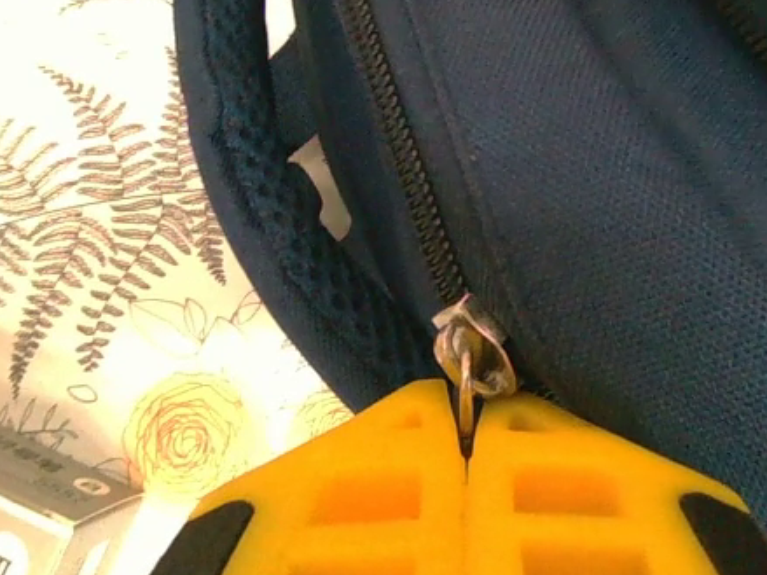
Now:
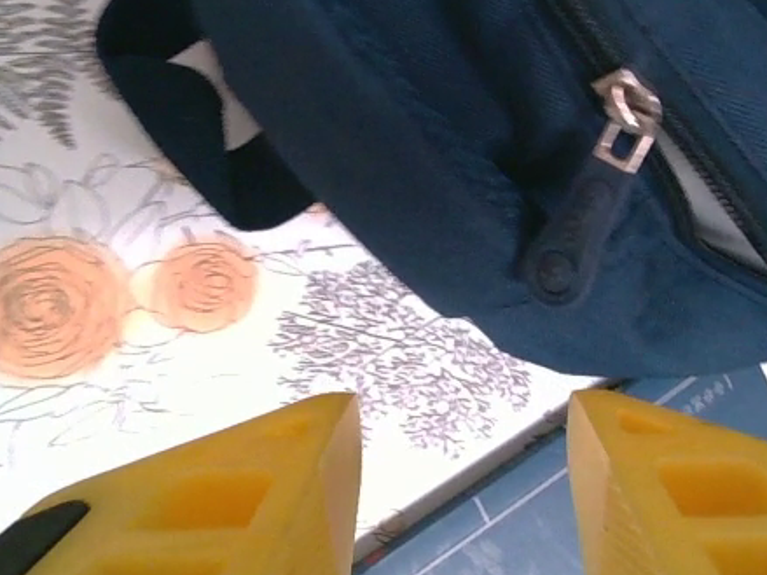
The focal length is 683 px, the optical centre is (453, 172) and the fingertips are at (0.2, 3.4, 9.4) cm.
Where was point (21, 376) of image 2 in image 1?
[166, 511]
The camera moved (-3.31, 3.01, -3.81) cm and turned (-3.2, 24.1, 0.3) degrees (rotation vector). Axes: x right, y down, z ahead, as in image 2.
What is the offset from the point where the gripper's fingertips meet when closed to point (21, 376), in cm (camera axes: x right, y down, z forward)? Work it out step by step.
In image 1: (166, 511)
Lens distortion: small
Without the rotation = (166, 511) rotated by (3.2, -24.1, -0.3) degrees = (-255, 572)
Parallax in x = -255 - 21 = -276 px
Pixels from centre = -255 - 453 = -708 px
Depth = (focal length * move right - pixels from centre * move ahead) / parallax = (683 * (-3.31) - (-708) * (-3.81)) / (-276) = (-2260.73 - 2697.48) / (-276) = -4958.21 / (-276) = 18.0 cm
Right of the camera: about -11.5 cm
Down from the camera: about 5.5 cm
Offset = (right, down, depth) - fingertips = (-11.5, 5.5, 18.0) - (0.2, 3.4, 9.4) = (-11.7, 2.1, 8.6) cm
Between the fingers? no
